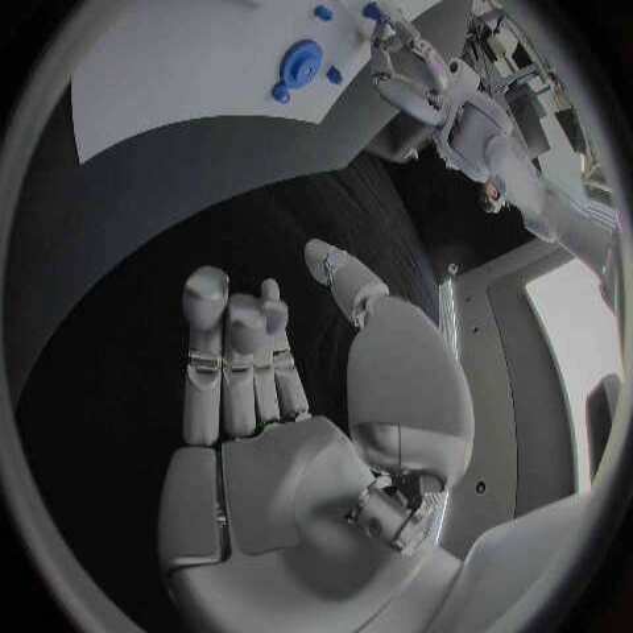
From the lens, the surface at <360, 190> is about 154.4 cm away.
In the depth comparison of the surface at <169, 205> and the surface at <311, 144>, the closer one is the surface at <169, 205>.
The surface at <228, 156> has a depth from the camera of 21.1 cm.
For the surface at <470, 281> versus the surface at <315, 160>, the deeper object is the surface at <470, 281>.
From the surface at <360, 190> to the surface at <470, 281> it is 270.8 cm.
